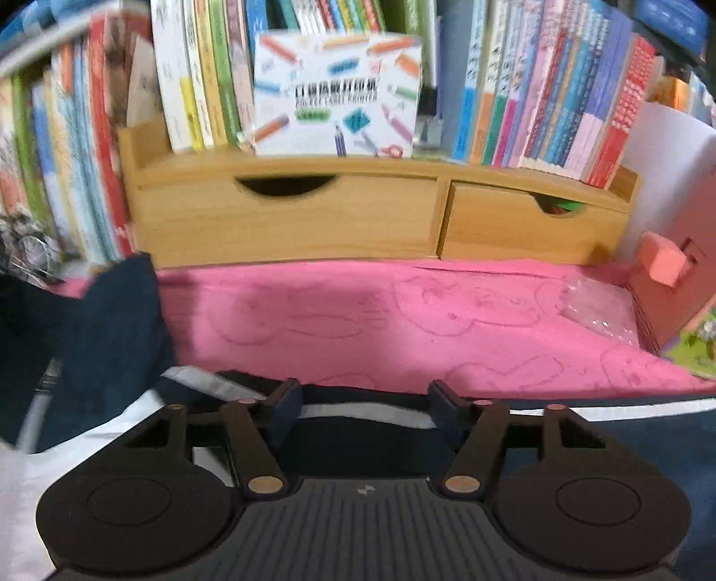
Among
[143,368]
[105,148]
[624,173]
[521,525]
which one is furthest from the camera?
[624,173]

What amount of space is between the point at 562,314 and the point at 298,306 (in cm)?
18.4

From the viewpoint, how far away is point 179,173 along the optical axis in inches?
7.94

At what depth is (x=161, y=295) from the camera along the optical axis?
0.698 ft

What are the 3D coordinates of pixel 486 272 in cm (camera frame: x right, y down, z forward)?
(9.2, -2.7, 24.6)

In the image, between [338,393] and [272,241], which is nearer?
[338,393]

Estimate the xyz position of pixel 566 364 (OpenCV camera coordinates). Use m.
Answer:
(0.122, 0.034, 0.177)

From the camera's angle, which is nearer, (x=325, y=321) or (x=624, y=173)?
(x=325, y=321)

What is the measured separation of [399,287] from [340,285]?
0.040 metres

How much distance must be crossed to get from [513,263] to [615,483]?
0.236 metres

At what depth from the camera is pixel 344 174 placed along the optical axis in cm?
22.2

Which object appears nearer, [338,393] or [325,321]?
[338,393]

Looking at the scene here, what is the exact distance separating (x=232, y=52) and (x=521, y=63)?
0.242m

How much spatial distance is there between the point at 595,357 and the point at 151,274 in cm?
27.3

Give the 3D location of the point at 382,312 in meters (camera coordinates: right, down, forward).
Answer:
(0.011, 0.002, 0.210)

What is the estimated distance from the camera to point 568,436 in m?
0.076

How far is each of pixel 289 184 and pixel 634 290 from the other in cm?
31.4

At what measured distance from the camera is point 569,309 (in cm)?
21.7

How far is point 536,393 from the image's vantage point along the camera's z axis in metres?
0.161

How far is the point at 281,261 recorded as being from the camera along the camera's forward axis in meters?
0.251

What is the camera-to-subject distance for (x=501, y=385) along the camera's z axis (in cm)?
16.6

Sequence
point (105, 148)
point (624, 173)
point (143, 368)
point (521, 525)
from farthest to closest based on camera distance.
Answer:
point (624, 173) > point (105, 148) > point (143, 368) > point (521, 525)

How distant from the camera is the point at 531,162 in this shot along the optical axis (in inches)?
10.38
